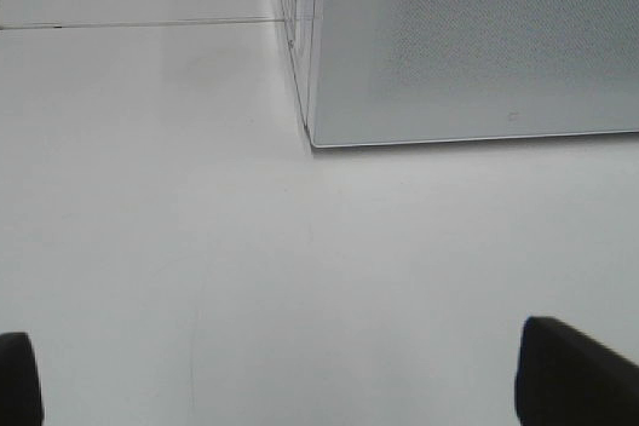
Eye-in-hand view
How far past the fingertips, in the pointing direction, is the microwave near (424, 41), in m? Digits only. 0.382
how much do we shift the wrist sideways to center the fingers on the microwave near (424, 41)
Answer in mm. right 125
